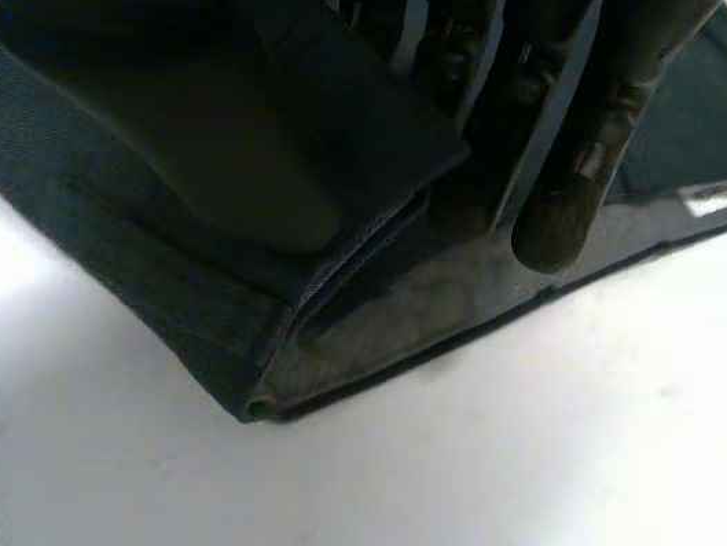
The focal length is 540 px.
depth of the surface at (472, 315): 16.8cm
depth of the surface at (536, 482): 15.4cm
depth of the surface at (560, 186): 11.3cm
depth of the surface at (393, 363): 15.4cm
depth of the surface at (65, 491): 11.8cm
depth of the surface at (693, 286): 21.4cm
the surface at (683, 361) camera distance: 19.3cm
